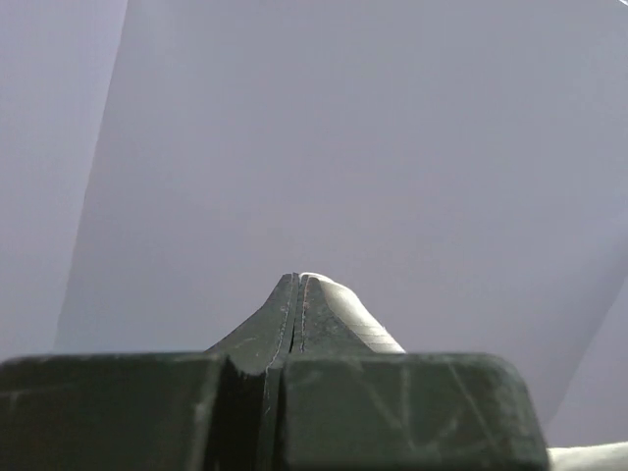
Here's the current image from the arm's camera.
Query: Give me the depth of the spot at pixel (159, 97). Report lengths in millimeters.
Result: Approx. 646 millimeters.
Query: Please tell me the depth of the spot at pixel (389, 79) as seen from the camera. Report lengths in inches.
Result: Approx. 27.4 inches.
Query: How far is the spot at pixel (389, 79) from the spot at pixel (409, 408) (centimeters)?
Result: Approx. 74.2 centimeters.
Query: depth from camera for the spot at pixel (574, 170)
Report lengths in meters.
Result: Approx. 0.806 meters.
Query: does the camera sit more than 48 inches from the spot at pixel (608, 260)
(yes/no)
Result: No.
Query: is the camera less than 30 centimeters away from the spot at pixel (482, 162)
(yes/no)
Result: No.
